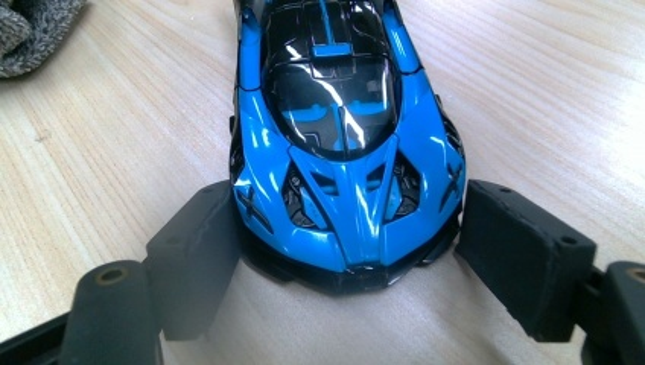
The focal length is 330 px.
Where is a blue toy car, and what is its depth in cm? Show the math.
Position in the image: (347, 161)
Endpoints: (231, 146), (461, 146)
Span in the image = 461 - 231 = 230 px
Actual span ≈ 6.1 cm
Distance = focal length · actual span / span in the image = 330 · 6.1 / 230 = 8.8 cm
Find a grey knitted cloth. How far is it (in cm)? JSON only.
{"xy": [37, 20], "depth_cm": 14.4}
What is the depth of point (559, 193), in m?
0.114
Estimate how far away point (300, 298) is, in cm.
9.7
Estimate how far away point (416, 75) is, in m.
0.101
